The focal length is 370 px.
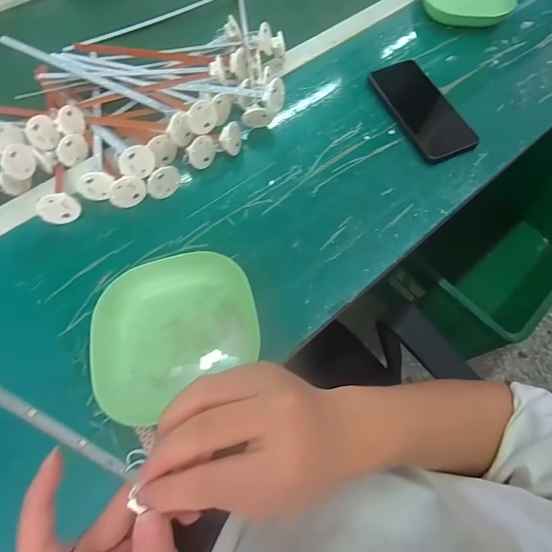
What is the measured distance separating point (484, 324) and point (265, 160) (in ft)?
1.92

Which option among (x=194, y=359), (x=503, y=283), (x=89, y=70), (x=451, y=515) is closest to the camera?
(x=451, y=515)

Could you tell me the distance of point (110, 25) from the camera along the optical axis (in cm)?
73.6

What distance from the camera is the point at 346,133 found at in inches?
17.64

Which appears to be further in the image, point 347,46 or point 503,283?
point 503,283

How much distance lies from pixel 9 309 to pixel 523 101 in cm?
65.8

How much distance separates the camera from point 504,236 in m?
1.25

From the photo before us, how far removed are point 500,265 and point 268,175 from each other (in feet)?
3.92

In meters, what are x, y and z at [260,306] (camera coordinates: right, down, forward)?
(-0.012, 0.026, 0.373)

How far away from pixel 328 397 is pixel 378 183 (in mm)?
268

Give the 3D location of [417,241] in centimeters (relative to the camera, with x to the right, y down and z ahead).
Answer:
(15.9, -4.1, 39.1)

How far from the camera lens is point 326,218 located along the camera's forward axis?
0.41 metres

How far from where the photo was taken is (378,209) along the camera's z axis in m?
0.41

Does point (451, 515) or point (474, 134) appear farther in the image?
point (474, 134)

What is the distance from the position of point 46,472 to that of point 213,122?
1.150 ft

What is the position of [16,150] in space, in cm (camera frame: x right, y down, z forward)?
(-28.3, -14.3, 42.0)

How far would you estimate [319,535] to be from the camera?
38.0cm

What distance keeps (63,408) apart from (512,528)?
0.35 m

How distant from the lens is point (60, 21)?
70.1 centimetres

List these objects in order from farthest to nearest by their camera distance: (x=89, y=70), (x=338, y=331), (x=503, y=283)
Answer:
(x=503, y=283)
(x=338, y=331)
(x=89, y=70)

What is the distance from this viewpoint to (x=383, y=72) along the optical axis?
469 mm

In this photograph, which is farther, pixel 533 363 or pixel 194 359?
pixel 533 363

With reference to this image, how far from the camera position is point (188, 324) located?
0.38 m
